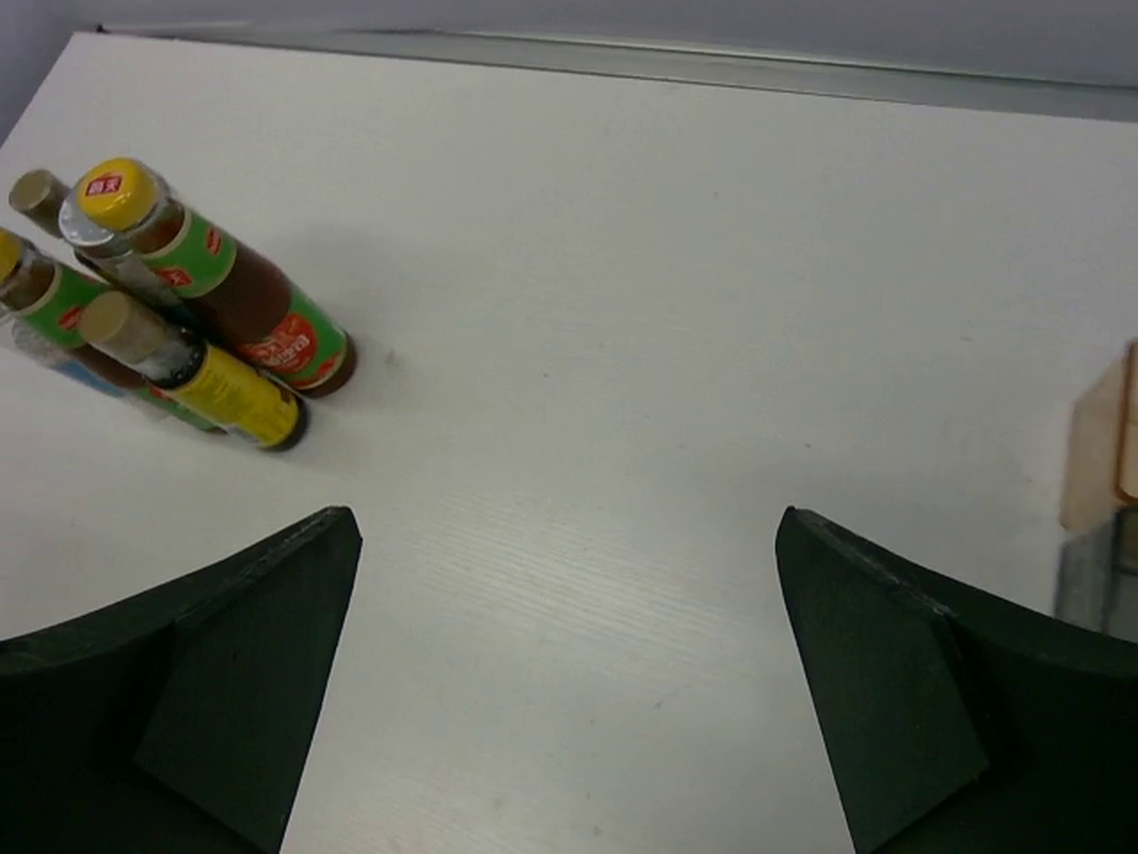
the yellow-capped sauce bottle seen at (232, 285) maximum length (inches): 7
the yellow cap seen at (116, 194) to the metal strip seen at (737, 70) straight line (inches): 16
the metal strip observed depth (inches): 20
